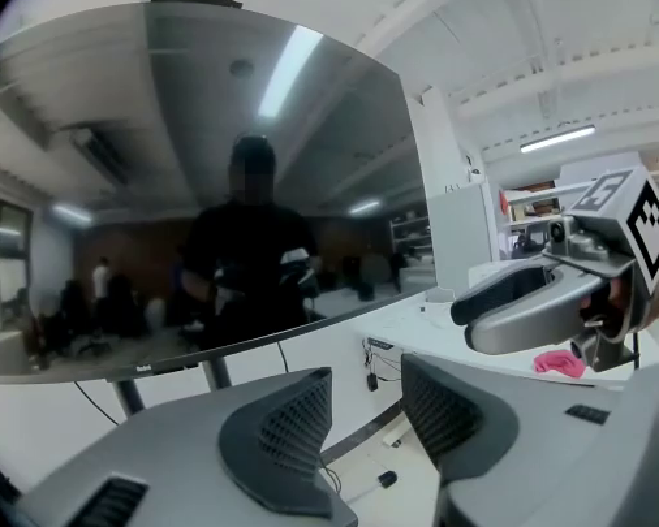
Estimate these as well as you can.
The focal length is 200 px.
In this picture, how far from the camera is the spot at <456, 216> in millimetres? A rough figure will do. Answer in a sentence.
The range from the camera to the spot at <456, 216> is 1076mm.
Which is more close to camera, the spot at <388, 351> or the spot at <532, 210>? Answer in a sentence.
Comparing the spot at <388, 351> and the spot at <532, 210>, the smaller distance from the camera belongs to the spot at <388, 351>.
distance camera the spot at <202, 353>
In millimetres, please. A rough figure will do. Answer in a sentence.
The z-distance from the camera to the spot at <202, 353> is 230mm.
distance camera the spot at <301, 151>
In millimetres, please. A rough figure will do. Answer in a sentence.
The spot at <301, 151> has a depth from the camera of 319mm.
